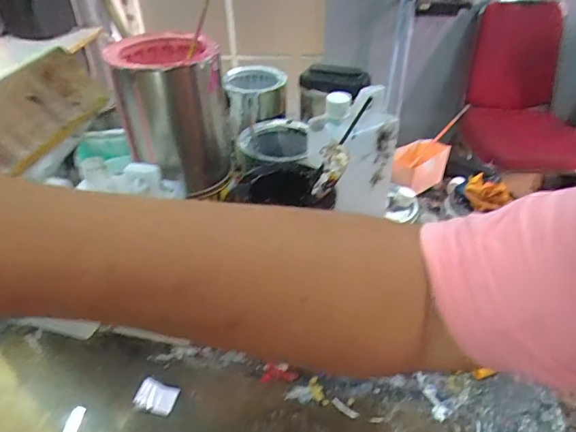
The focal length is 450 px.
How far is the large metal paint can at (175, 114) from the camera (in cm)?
47.5
